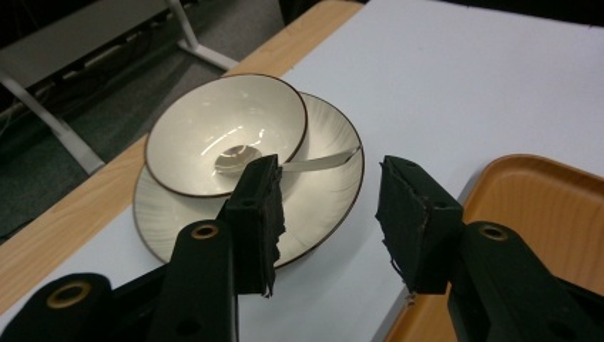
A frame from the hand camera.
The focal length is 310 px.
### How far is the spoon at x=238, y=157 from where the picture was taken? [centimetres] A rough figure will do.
The z-distance from the camera to the spoon at x=238, y=157 is 25 centimetres.

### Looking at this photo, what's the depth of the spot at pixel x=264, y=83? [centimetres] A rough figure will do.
Seen from the camera, the spot at pixel x=264, y=83 lies at a depth of 24 centimetres.

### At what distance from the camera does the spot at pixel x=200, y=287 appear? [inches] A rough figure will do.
The spot at pixel x=200, y=287 appears at a camera distance of 2 inches.

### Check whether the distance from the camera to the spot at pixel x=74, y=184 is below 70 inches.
Yes.

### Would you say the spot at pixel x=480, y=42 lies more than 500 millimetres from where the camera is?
No.

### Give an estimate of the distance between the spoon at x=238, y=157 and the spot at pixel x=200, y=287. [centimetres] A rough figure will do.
Straight-line distance, the spoon at x=238, y=157 to the spot at pixel x=200, y=287: 20 centimetres.

